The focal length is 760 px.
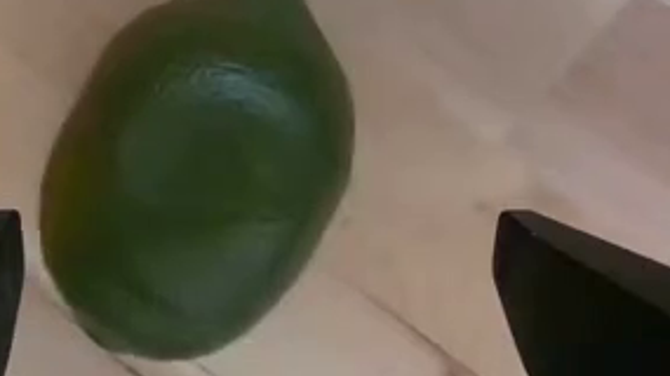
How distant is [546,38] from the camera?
164mm

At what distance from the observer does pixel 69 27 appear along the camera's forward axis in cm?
15.8

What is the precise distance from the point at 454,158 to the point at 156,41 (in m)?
0.075

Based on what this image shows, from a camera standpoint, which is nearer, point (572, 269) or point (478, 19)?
point (572, 269)

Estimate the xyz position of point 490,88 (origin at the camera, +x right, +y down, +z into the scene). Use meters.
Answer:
(0.032, -0.021, 0.167)

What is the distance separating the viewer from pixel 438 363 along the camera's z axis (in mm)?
191

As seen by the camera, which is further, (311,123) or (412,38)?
(412,38)

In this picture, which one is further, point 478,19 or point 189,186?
point 478,19

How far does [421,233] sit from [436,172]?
0.049 feet

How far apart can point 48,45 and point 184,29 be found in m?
0.051

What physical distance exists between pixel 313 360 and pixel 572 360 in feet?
0.333

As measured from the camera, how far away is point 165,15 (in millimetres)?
130

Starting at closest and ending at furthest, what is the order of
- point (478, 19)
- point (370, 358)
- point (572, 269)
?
1. point (572, 269)
2. point (478, 19)
3. point (370, 358)

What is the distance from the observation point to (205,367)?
0.190 meters

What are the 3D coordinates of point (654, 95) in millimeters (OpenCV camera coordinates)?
(65, -20, 169)

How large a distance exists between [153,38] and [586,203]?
10.2 centimetres

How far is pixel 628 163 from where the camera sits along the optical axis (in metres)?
0.174

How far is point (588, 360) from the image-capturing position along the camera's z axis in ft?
0.306

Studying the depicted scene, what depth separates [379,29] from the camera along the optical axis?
0.161m

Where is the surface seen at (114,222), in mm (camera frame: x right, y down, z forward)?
(-36, 6, 122)

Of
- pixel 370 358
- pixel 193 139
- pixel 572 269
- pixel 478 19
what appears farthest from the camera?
pixel 370 358

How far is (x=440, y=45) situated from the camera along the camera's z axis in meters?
0.163

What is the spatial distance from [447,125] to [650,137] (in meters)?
0.041
